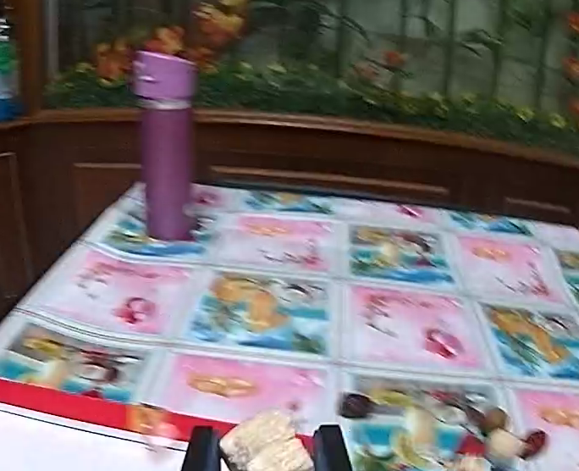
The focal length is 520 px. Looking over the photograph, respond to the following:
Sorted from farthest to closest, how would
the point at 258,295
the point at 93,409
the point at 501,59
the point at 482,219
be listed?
1. the point at 501,59
2. the point at 482,219
3. the point at 258,295
4. the point at 93,409

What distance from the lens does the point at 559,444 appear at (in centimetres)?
34.9

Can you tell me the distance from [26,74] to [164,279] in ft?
3.761

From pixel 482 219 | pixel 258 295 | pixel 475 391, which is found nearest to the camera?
pixel 475 391

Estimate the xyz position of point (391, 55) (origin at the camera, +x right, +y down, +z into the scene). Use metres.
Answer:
(0.288, -0.514, 1.399)

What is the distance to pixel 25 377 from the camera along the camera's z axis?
1.182ft

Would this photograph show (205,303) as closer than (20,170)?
Yes

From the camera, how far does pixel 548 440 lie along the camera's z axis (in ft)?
1.157

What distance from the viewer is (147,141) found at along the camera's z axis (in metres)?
0.575

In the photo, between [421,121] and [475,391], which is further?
[421,121]

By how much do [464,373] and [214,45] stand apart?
3.899ft

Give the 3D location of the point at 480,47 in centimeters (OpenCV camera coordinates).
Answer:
(55.5, -56.1, 138.8)

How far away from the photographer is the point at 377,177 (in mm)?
1413

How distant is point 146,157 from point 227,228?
0.139 meters

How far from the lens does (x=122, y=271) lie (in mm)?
539

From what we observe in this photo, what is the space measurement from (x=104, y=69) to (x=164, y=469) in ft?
4.423

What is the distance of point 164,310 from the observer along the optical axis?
0.478m

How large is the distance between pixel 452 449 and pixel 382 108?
3.956 ft

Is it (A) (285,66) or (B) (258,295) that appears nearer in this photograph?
(B) (258,295)

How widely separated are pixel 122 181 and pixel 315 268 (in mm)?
1010

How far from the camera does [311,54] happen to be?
140.9 cm

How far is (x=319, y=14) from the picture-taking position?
4.440 ft

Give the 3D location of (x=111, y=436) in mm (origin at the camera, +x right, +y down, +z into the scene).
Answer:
(-120, 133, 316)
